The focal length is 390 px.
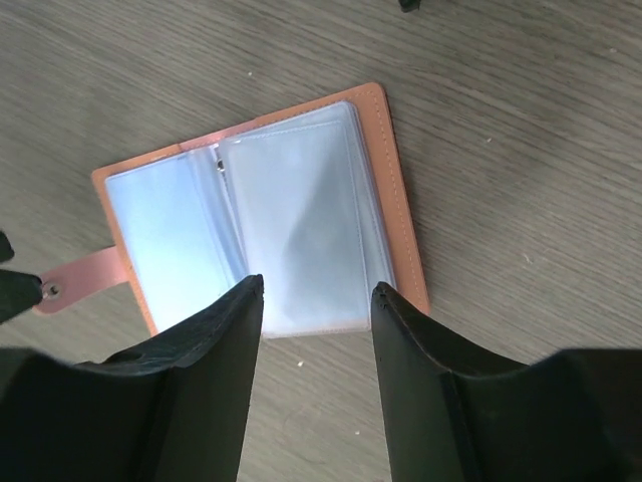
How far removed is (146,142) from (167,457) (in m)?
0.17

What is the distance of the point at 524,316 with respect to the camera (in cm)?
17.0

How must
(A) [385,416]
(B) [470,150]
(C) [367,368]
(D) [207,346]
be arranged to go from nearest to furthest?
1. (D) [207,346]
2. (A) [385,416]
3. (B) [470,150]
4. (C) [367,368]

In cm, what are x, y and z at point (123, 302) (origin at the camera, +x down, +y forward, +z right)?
(3.7, 23.2, -11.8)

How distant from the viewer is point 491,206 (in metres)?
0.16

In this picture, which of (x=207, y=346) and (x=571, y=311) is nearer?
(x=207, y=346)

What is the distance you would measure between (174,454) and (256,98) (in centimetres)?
14.8

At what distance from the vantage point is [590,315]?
0.16 metres

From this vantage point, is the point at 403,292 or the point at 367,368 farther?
the point at 367,368

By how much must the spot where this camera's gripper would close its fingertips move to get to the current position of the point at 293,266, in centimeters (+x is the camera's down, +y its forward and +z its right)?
(-0.6, 3.6, -1.1)

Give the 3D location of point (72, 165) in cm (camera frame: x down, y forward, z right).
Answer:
(-4.2, 21.5, -13.8)

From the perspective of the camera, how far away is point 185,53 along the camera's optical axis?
0.18 metres

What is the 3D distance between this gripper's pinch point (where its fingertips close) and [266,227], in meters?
0.05

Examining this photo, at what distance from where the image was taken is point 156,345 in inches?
3.24

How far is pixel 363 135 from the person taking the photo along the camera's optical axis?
16.7cm

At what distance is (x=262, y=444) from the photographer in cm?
23.2

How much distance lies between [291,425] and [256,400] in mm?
24

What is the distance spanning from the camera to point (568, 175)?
0.494 ft

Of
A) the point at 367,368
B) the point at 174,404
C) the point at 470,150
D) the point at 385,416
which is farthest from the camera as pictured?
the point at 367,368

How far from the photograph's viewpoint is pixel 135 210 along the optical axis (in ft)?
0.66

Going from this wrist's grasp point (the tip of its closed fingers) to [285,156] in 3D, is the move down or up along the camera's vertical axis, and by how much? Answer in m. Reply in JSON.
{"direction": "up", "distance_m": 0.055}

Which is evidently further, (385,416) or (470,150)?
(470,150)

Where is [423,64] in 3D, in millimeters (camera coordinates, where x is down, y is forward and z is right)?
(-69, 154, 40)

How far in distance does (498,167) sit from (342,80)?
0.239ft

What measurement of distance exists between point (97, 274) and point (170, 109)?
10.3 cm

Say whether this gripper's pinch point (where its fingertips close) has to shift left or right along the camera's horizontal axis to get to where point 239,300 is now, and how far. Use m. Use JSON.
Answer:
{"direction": "left", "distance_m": 0.022}

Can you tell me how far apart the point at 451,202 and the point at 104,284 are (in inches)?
7.58
